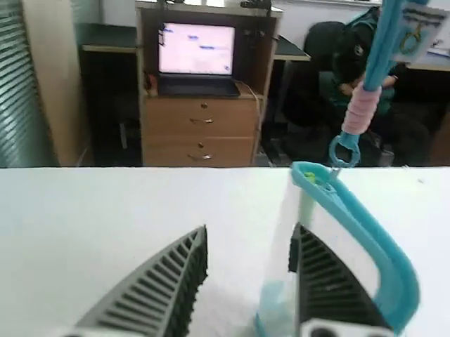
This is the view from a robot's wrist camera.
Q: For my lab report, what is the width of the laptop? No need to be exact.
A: 1 ft
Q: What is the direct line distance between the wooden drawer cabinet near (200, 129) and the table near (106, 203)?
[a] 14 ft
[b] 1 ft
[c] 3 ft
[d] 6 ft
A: [c] 3 ft
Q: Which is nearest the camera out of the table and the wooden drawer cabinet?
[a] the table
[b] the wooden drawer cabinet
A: [a] the table
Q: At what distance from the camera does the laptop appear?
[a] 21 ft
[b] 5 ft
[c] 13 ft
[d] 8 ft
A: [b] 5 ft
